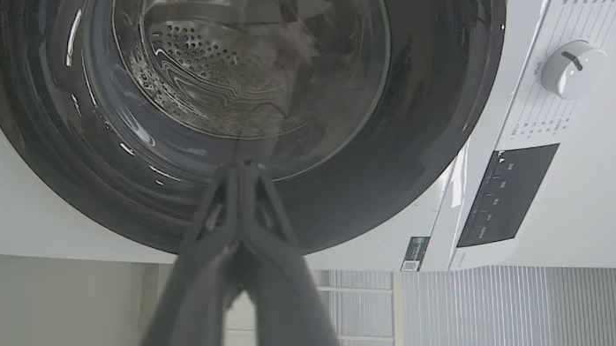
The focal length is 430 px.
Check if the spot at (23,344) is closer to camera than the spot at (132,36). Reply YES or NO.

NO.

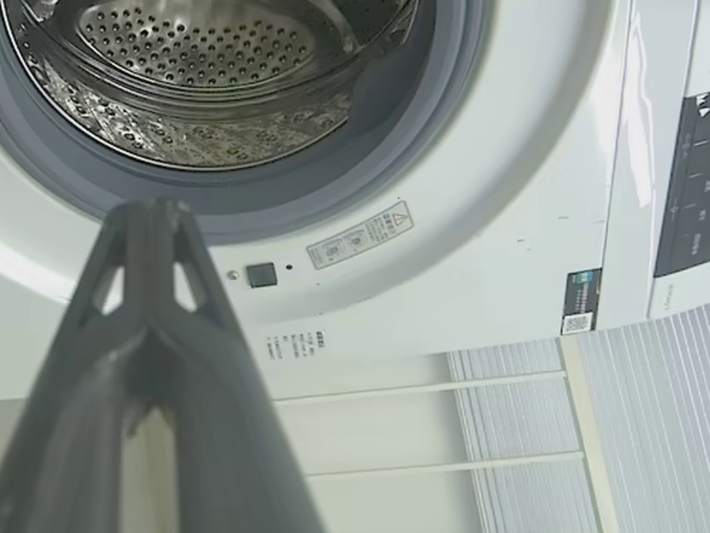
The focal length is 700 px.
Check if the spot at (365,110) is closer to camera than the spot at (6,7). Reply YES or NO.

NO.

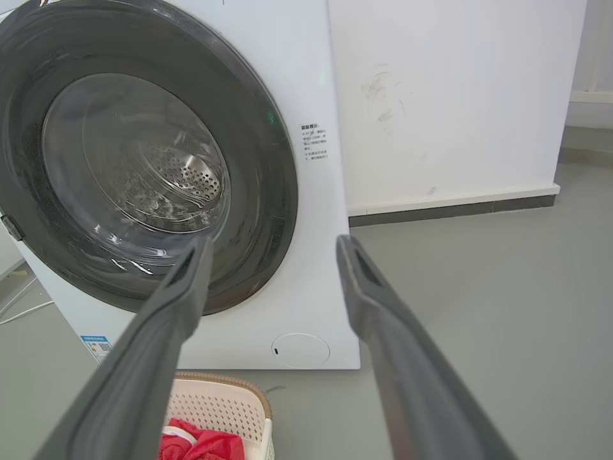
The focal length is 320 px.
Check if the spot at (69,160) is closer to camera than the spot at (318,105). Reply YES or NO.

NO.

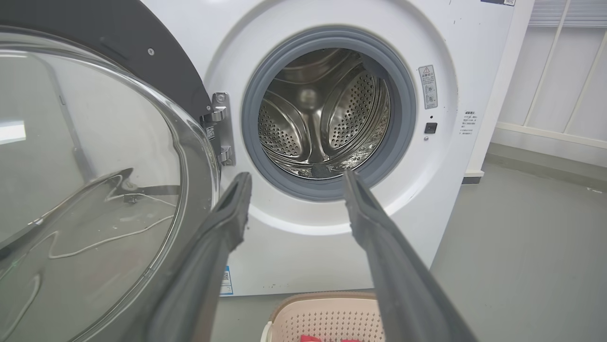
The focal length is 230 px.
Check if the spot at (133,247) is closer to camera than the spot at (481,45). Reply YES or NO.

YES.

